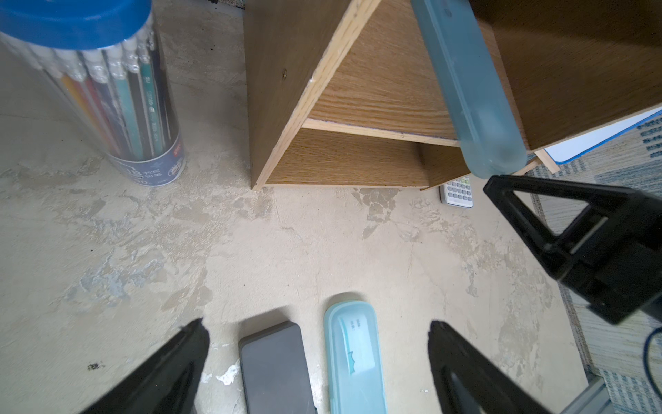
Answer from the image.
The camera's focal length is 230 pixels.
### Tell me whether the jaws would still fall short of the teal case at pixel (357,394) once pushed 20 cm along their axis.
no

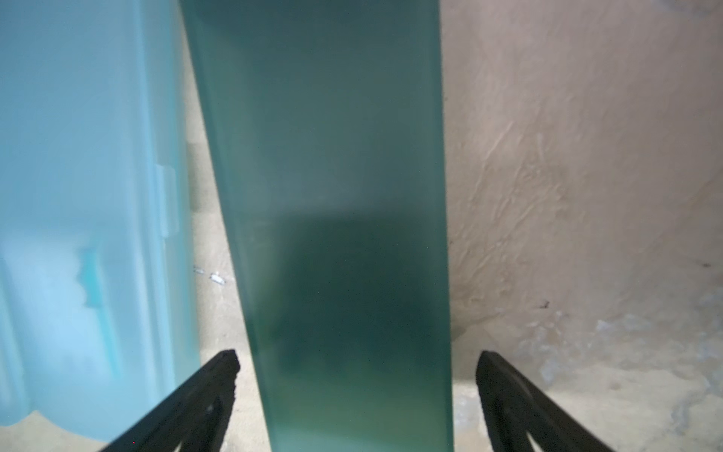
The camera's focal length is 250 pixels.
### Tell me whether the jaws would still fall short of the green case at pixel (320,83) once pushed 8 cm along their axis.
no

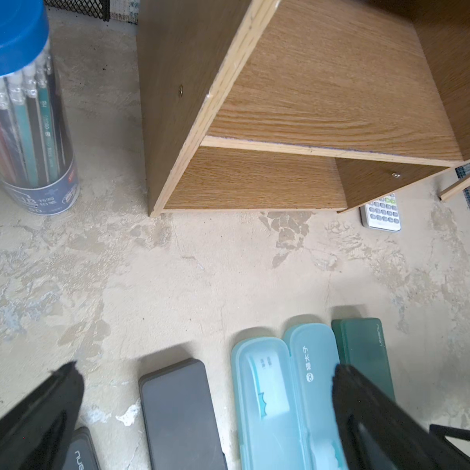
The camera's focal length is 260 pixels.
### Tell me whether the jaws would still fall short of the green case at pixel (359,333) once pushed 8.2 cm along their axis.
yes

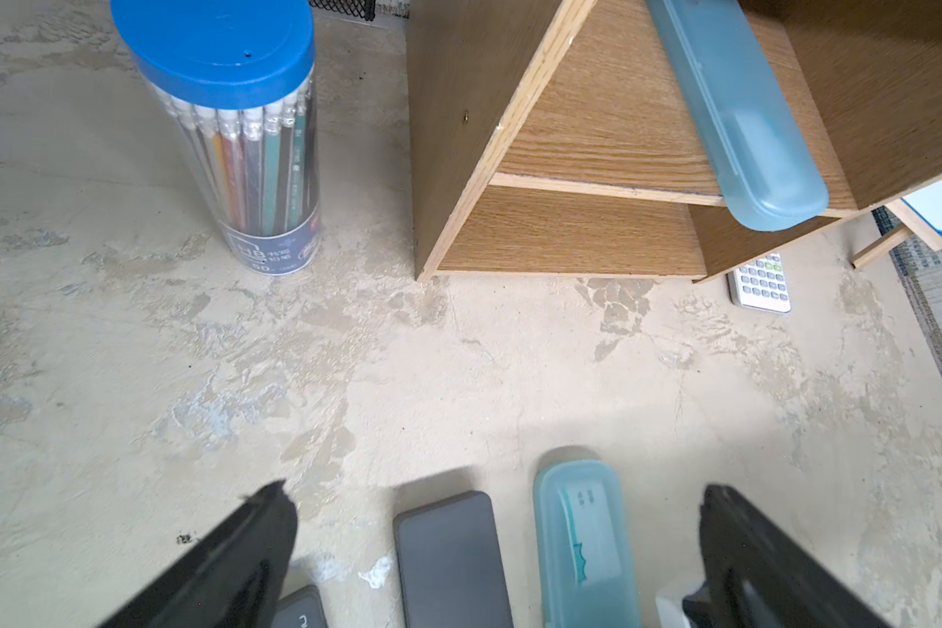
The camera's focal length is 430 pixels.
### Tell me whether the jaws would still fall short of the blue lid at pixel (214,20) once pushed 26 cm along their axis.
no

